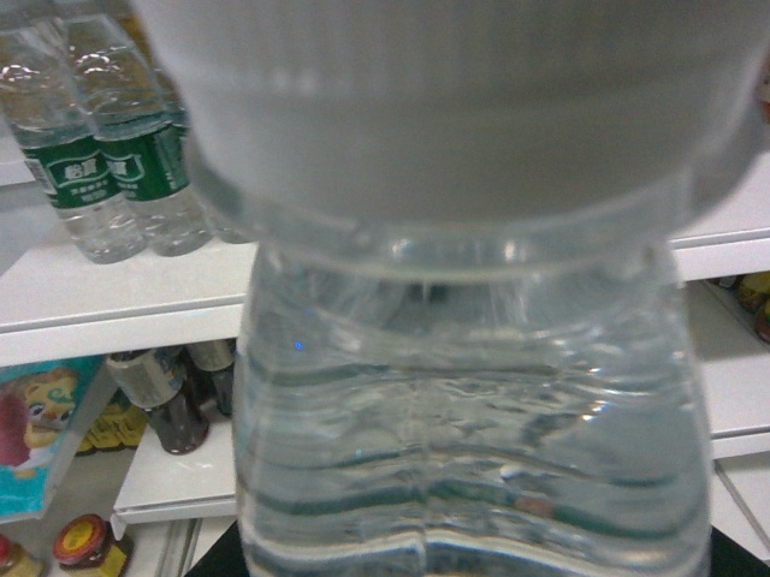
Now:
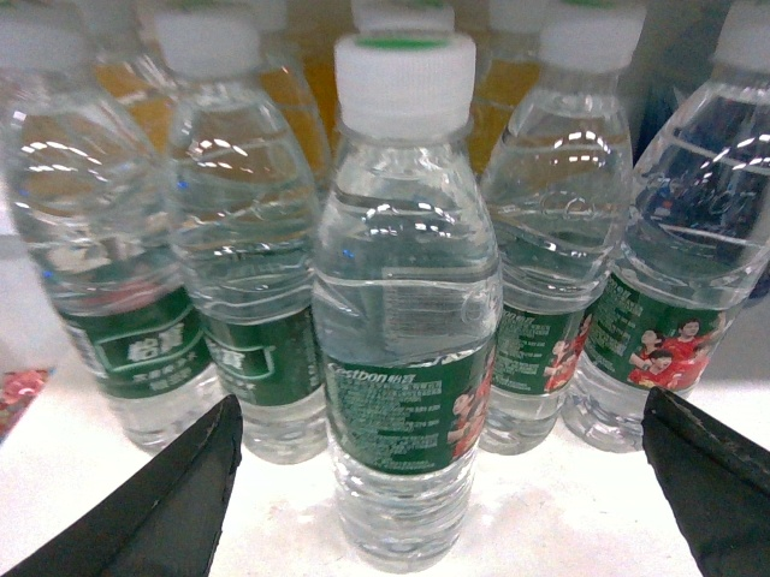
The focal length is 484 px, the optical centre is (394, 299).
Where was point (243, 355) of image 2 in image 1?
[125, 162]
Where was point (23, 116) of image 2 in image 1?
out of view
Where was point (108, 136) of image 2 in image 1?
[34, 44]
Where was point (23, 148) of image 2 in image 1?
out of view
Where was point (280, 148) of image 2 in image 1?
[119, 41]
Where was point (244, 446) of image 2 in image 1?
[151, 250]
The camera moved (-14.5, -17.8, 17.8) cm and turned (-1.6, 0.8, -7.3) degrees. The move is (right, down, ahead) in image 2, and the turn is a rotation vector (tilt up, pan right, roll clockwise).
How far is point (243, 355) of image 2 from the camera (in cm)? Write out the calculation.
Same point in image 1: (125, 162)
Lens distortion: small
Without the rotation = (125, 162) rotated by (1.6, -0.8, 7.3) degrees = (134, 112)
Disparity in y = 112 − 355 = -243 px
Pixels from centre = 112 − 299 = -187 px
Depth = (focal length × move down − pixels from centre × move ahead) / disparity = (484 × (-17.8) − (-187) × 17.8) / (-243) = (-8615.2 − (-3328.6)) / (-243) = -5286.6 / (-243) = 21.8 cm
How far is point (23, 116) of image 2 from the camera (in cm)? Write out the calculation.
Same point in image 1: out of view, so can't triangulate
Depth by eye ≈ 16.8 cm
